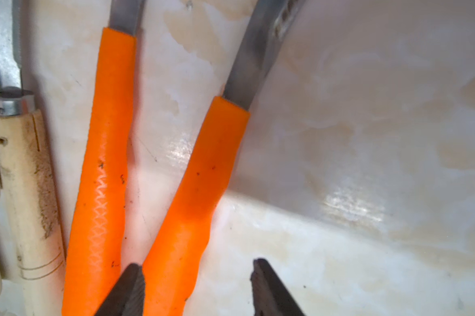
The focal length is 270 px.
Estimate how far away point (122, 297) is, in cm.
7.8
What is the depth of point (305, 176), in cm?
11.1
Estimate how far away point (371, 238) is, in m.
0.11
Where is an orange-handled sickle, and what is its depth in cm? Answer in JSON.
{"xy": [92, 274], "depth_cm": 13.7}
